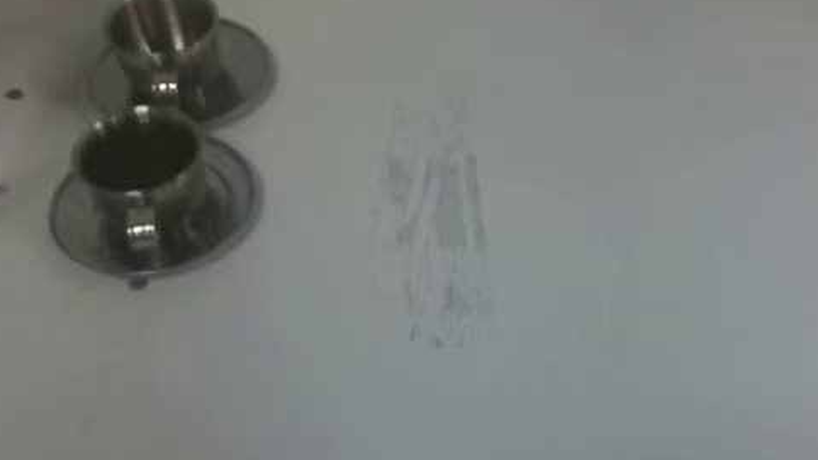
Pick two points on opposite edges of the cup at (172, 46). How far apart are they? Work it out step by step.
Real size: about 5.1 cm
Opposite edges: (112, 46), (218, 46)
Size in pixels = 218 - 112 = 106 px
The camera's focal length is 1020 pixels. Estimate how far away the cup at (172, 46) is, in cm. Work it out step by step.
Distance from the camera = focal length * real size / size in pixels = 1020 * 5.1 / 106 = 49.1 cm
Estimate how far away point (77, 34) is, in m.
0.582
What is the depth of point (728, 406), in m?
0.426
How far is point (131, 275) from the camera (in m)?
0.460
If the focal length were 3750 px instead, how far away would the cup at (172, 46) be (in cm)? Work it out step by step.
Distance from the camera = focal length * real size / size in pixels = 3750 * 5.1 / 106 = 180.4 cm
